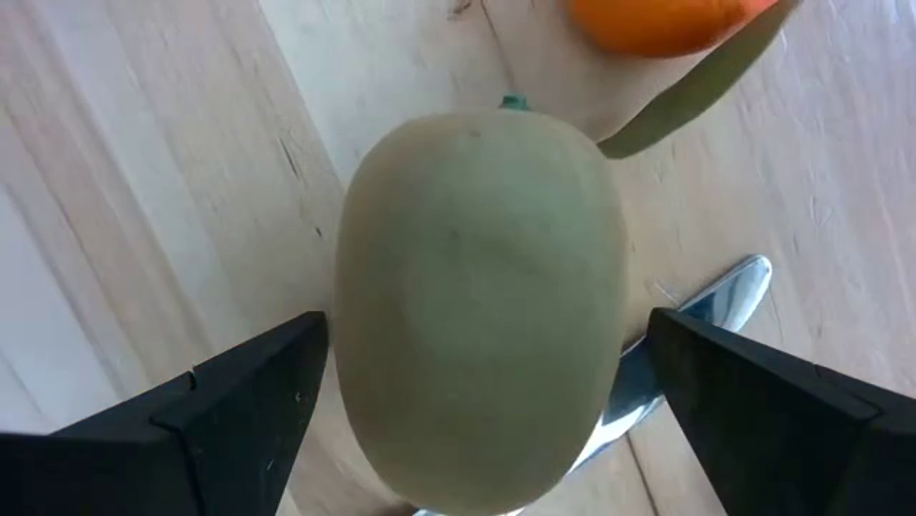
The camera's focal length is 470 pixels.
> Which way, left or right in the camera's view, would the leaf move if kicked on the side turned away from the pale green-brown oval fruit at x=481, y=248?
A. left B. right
A
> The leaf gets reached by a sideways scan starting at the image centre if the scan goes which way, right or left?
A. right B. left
A
